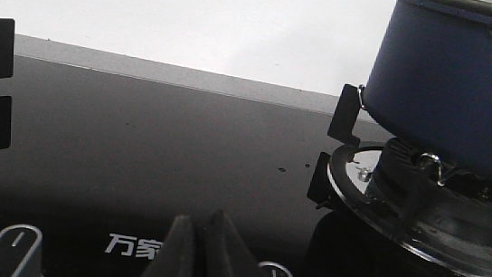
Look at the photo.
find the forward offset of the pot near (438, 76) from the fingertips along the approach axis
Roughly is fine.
Roughly 0.15 m ahead of the tips.
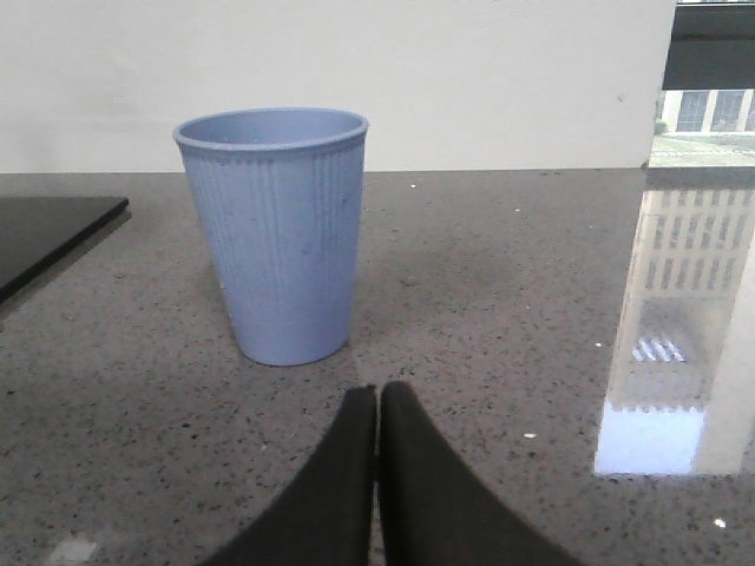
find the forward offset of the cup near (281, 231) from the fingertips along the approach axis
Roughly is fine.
Roughly 0.13 m ahead of the tips.
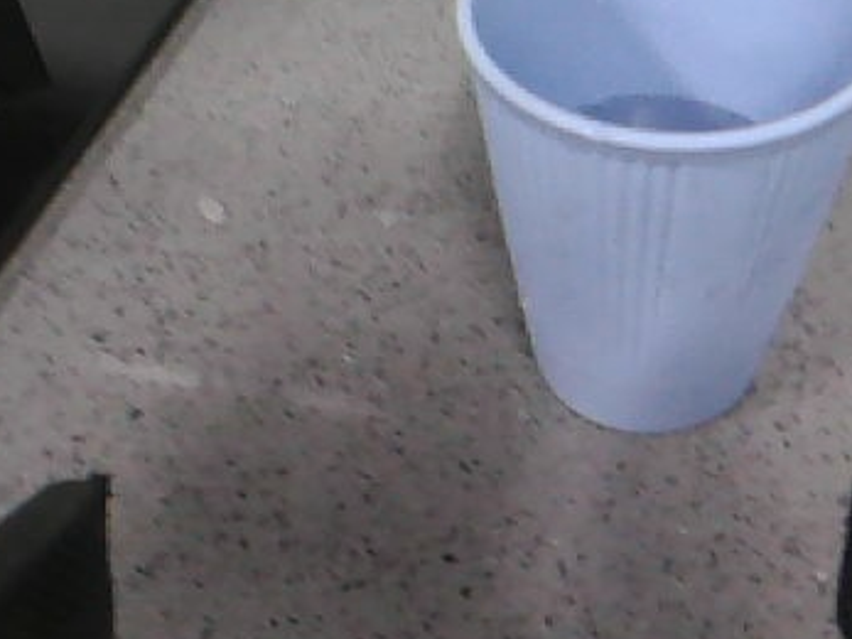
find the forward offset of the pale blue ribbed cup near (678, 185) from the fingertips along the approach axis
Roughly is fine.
Roughly 0.10 m ahead of the tips.
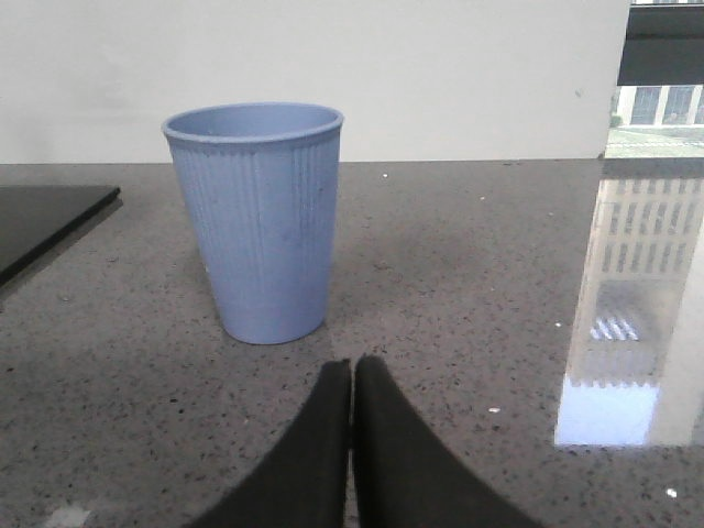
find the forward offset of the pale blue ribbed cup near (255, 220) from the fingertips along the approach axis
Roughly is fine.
Roughly 0.13 m ahead of the tips.
